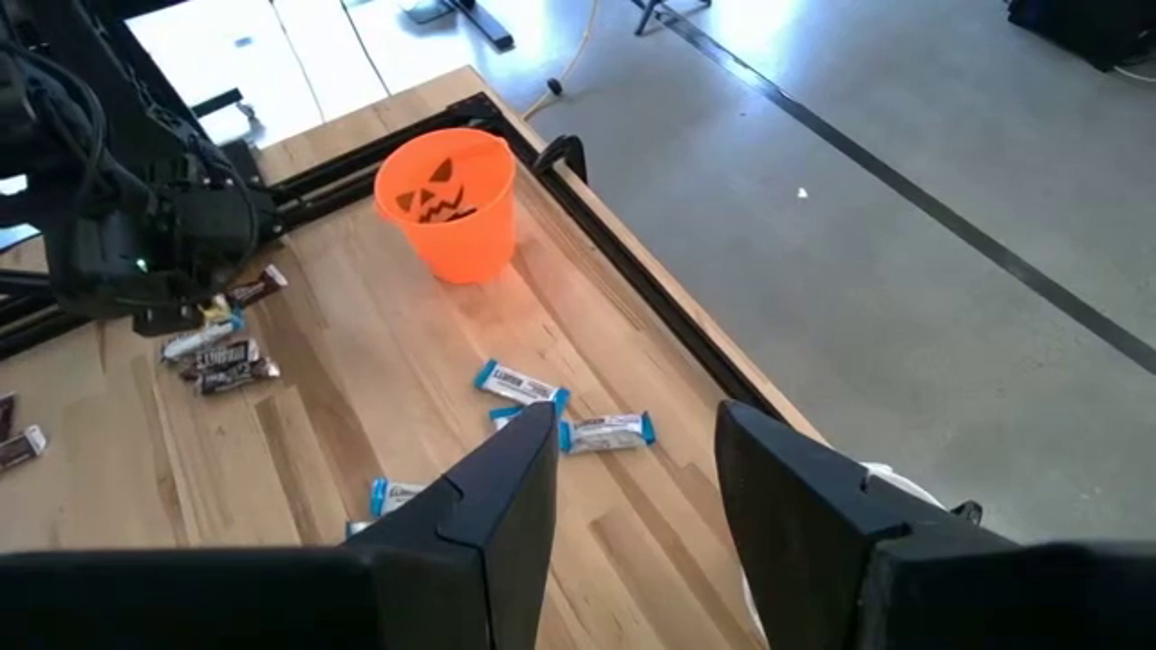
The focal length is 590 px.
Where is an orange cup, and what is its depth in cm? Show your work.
Location: (443, 183)
Opposite edges: (444, 130), (444, 278)
Size in the image = 278 - 130 = 148 px
Actual size ≈ 16.7 cm
Depth = focal length × actual size / size in the image = 590 × 16.7 / 148 = 66.6 cm
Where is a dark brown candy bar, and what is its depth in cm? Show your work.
Location: (250, 371)
Opposite edges: (198, 386), (274, 365)
Size in the image = √((274 - 198)² + (386 - 365)²) = 79 px
Actual size ≈ 7.8 cm
Depth = focal length × actual size / size in the image = 590 × 7.8 / 79 = 58.3 cm
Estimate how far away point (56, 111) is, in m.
0.39
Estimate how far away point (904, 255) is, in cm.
175.2
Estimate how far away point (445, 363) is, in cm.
61.8
